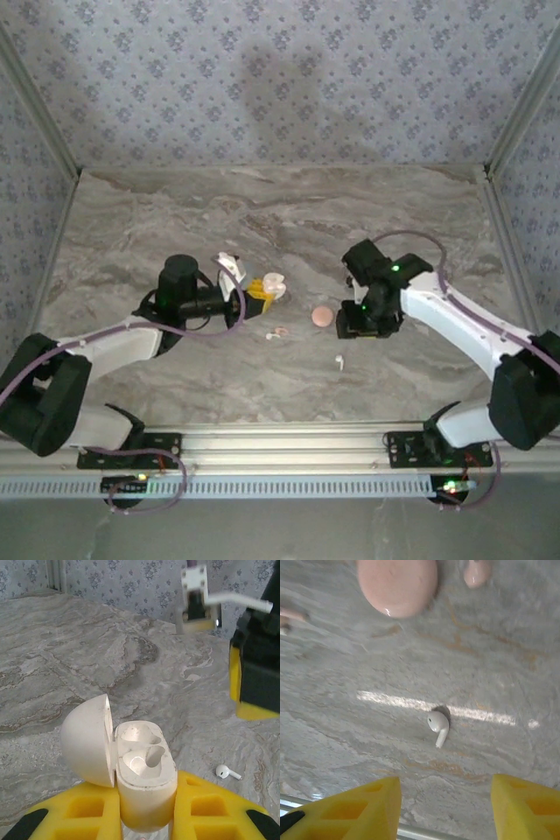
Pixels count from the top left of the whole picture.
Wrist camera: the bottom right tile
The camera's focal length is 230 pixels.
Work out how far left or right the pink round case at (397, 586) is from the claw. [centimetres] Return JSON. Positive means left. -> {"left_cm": 2.7}
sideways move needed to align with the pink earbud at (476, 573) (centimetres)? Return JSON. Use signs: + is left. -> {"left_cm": -1.8}
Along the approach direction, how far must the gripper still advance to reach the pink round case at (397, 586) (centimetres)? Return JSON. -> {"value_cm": 8.0}
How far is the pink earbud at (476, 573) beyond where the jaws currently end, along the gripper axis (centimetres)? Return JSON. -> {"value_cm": 8.0}
